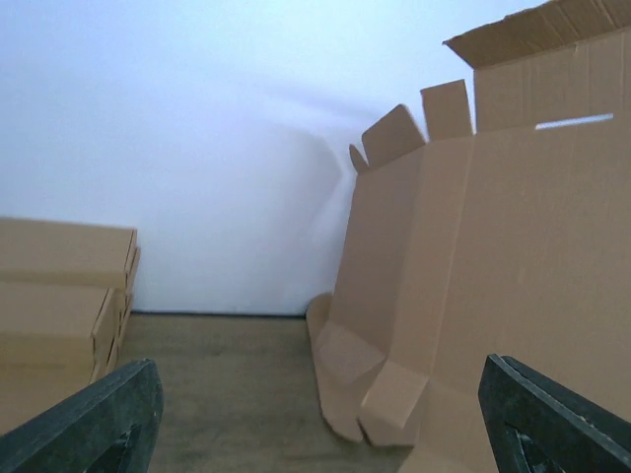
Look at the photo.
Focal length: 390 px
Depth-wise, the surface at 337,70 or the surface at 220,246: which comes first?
surface at 337,70

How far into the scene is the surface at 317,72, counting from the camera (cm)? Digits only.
60.0

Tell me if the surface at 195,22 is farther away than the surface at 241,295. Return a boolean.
False

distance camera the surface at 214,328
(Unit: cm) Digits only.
73.6

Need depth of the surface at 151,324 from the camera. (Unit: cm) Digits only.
70.4

